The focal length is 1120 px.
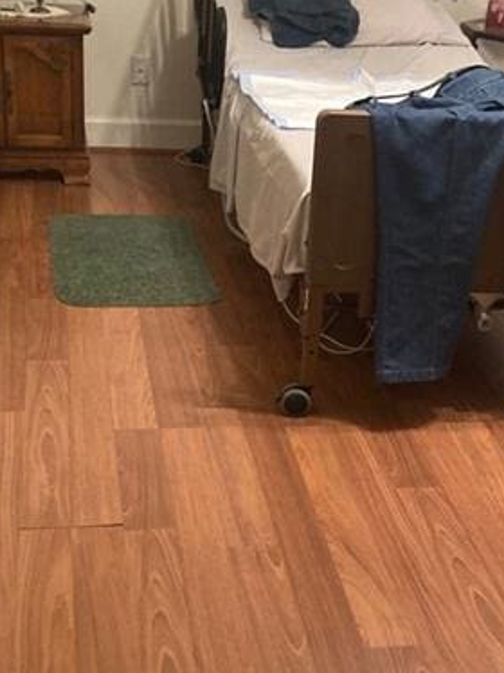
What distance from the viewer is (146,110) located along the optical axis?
179 inches

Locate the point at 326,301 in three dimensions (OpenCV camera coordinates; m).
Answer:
(0.20, -0.09, 2.92)

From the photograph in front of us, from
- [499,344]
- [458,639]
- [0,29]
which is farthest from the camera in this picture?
[0,29]

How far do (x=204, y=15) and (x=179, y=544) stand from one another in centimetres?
252

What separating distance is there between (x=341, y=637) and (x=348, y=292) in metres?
0.90

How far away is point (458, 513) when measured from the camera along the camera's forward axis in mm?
2374

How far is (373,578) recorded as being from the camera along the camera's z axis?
2142 millimetres

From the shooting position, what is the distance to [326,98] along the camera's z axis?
3.30 m

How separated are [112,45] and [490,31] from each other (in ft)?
4.76

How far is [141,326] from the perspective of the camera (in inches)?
123

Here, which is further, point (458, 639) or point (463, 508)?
point (463, 508)

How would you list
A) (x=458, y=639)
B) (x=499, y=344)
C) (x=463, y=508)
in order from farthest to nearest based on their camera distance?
(x=499, y=344) > (x=463, y=508) > (x=458, y=639)

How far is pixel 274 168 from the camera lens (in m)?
2.88

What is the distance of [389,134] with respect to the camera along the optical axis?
8.01 ft

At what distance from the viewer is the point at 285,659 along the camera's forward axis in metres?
1.91

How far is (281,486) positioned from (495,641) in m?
0.62

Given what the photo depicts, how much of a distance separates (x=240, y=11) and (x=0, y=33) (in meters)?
0.82

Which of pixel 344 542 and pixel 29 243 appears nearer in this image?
pixel 344 542

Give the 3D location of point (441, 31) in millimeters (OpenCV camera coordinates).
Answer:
(680, -1085, 4063)

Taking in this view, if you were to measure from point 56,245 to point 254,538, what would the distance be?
1654 millimetres

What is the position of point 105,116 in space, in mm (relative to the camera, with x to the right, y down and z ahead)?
(-578, -868, 4541)

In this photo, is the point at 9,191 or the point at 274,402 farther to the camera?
the point at 9,191

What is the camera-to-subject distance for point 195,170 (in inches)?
174
